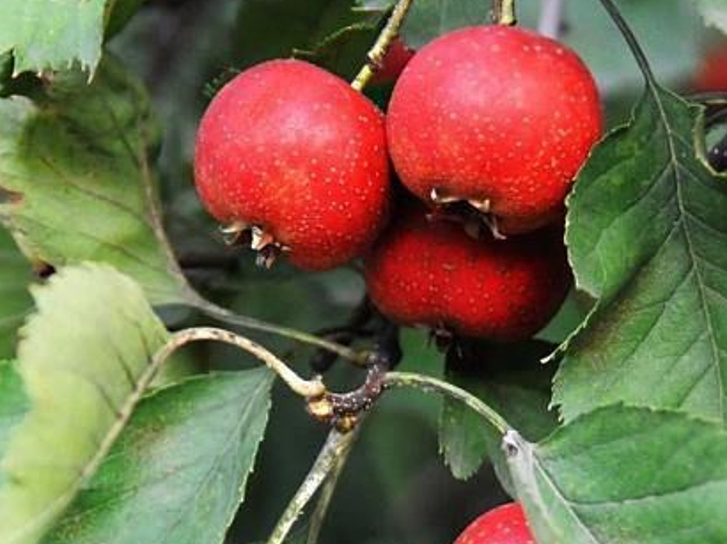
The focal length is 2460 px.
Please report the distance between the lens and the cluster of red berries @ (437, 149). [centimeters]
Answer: Its depth is about 26.5 cm.
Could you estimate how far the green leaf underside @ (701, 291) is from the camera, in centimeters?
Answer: Roughly 27.4 cm from the viewpoint.
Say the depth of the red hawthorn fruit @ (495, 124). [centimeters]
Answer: 26.4 cm, roughly.
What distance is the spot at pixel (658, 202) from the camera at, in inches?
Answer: It's roughly 10.9 in from the lens.
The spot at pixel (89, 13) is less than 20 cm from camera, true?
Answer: No
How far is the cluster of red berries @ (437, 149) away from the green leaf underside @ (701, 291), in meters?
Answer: Roughly 0.035 m.
